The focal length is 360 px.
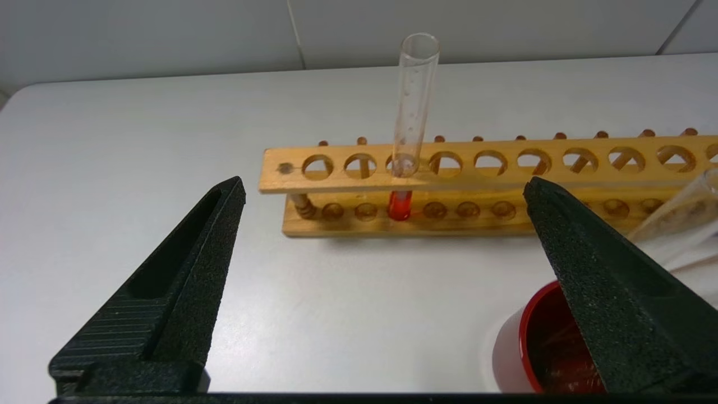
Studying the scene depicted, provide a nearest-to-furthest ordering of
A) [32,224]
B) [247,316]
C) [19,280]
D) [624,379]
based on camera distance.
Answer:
[624,379] → [247,316] → [19,280] → [32,224]

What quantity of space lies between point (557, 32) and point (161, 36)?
0.451 metres

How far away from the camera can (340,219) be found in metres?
0.324

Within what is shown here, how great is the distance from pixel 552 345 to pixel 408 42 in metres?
0.221

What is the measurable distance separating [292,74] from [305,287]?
26.7 centimetres

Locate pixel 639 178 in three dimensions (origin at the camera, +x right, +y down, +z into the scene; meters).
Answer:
(0.187, -0.014, 0.236)

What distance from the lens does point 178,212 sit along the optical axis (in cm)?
36.3

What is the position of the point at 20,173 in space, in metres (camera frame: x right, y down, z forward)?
(-0.384, -0.030, 0.411)

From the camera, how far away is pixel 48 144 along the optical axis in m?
0.430

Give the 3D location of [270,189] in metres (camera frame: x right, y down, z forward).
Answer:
(-0.060, -0.007, 0.257)

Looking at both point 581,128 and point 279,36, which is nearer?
point 581,128

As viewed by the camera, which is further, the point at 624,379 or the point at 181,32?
the point at 181,32

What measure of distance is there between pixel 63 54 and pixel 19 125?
108mm

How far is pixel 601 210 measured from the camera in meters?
0.301

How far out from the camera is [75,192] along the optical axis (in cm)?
38.9

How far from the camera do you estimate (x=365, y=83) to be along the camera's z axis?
42.6 centimetres

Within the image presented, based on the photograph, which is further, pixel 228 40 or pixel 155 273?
pixel 228 40

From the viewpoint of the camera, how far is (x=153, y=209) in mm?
368

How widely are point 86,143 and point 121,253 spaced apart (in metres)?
0.171

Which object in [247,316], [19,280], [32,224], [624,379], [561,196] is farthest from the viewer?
[32,224]

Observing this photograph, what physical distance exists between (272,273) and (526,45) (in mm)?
376

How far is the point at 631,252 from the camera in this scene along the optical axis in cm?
8.3

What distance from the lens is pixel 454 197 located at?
32.3 cm
